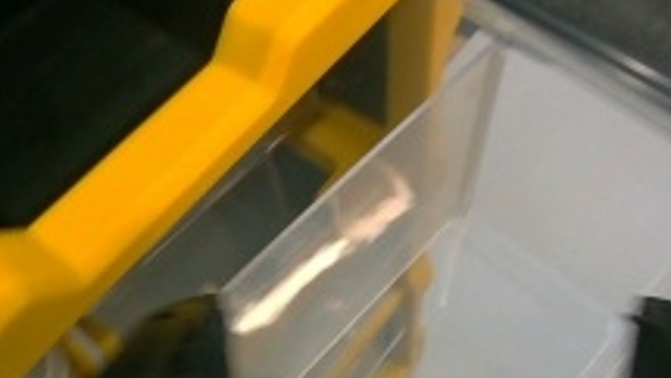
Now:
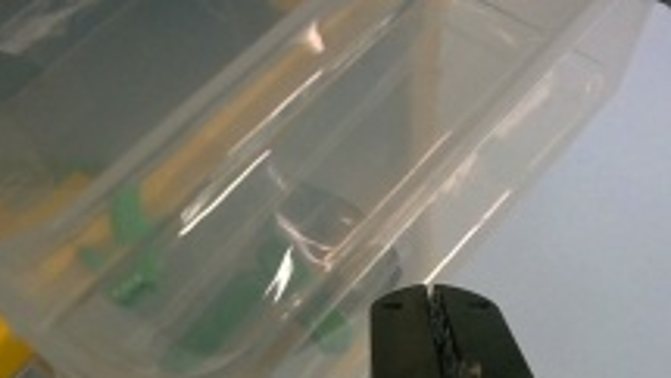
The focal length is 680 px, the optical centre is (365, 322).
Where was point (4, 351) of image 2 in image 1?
out of view
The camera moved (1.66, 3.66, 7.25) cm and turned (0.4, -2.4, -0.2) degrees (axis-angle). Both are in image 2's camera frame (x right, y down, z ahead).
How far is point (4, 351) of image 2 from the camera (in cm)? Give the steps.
Match in image 1: out of view, so can't triangulate
Depth ≈ 13.3 cm
